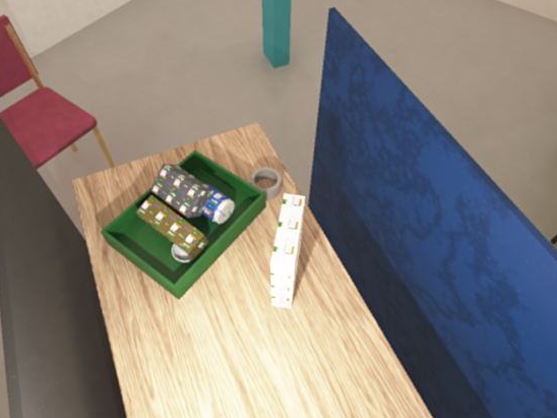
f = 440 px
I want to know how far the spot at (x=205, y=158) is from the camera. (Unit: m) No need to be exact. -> Along the camera's viewing axis, the spot at (x=205, y=158) is 1.5 m out.
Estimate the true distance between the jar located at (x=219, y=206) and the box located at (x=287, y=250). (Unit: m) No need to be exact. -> The box located at (x=287, y=250) lies at a distance from the jar located at (x=219, y=206) of about 0.4 m.
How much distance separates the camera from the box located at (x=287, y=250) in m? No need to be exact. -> The distance from the camera to the box located at (x=287, y=250) is 1.1 m.
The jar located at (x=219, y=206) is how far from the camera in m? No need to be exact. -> The jar located at (x=219, y=206) appears at a camera distance of 1.3 m.
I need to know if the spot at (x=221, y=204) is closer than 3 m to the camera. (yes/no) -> Yes
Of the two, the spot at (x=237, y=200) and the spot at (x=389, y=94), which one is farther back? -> Of the spot at (x=237, y=200) and the spot at (x=389, y=94), the camera is farther from the spot at (x=237, y=200).
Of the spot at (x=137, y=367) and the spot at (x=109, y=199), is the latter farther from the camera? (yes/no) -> Yes
